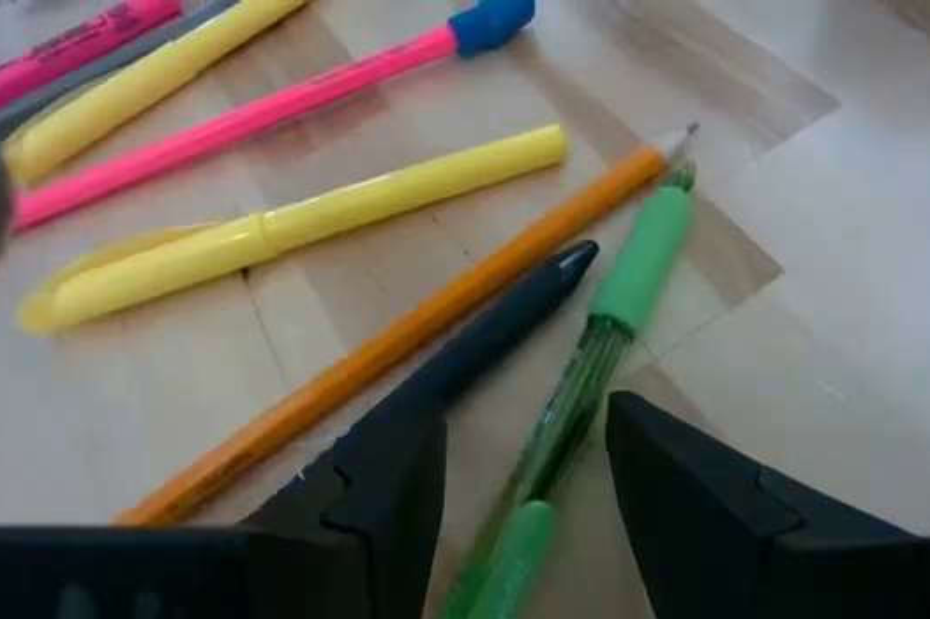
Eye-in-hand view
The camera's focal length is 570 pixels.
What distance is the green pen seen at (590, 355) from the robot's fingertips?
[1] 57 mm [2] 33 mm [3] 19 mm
3
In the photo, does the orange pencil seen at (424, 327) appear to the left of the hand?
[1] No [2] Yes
2
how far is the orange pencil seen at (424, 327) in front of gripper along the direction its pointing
21 mm
